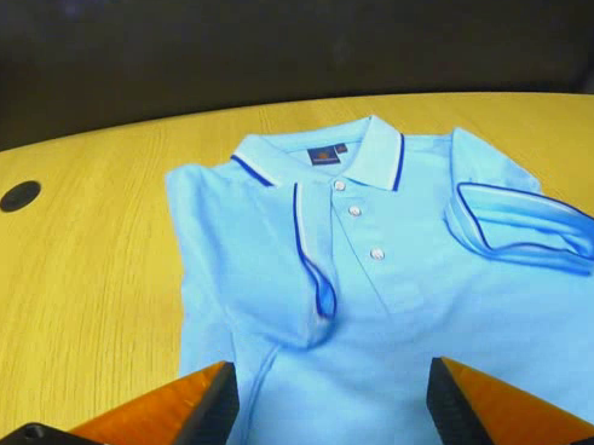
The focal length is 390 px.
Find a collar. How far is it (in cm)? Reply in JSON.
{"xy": [264, 150], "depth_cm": 35.1}
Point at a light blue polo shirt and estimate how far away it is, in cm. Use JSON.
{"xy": [381, 250], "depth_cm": 25.7}
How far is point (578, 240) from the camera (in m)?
0.243
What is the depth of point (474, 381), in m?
0.121
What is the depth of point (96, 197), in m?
0.307
